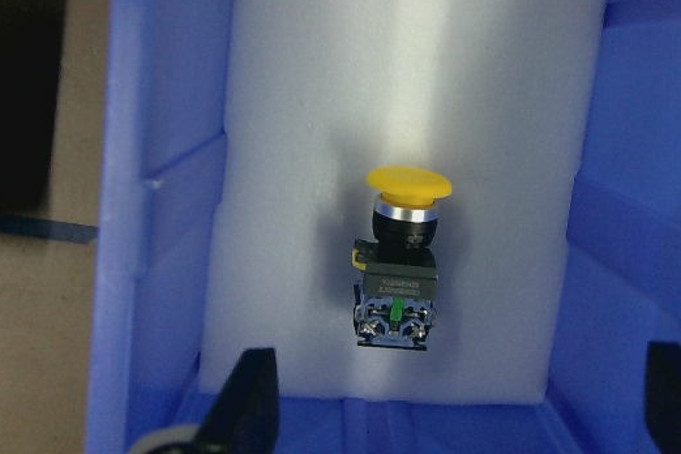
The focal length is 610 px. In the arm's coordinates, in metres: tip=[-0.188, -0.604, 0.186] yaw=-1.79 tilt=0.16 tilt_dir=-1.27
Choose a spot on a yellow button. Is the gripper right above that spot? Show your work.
Yellow button: at (405, 251)
Spot straight below the gripper: (406, 263)
Gap right in the picture: about 0.000 m
Gap up in the picture: about 0.005 m
Picture right, in the arm's axes = (cos(yaw), sin(yaw)) = (cos(-1.79), sin(-1.79)) = (-0.217, -0.976)
Picture up, in the arm's axes = (-sin(yaw), cos(yaw)) = (0.976, -0.217)
Move = gap right * picture right + gap up * picture up = 0.000 * (-0.217, -0.976) + 0.005 * (0.976, -0.217) = (0.005, -0.001) m
Goal = tip + move = (-0.188, -0.604) + (0.005, -0.001) = (-0.183, -0.605) m
Length of the move = sqrt(0.005^2 + (-0.001)^2) = 0.005 m
Lined up (within 0.02 m)? 0.005 < 0.02, so yes
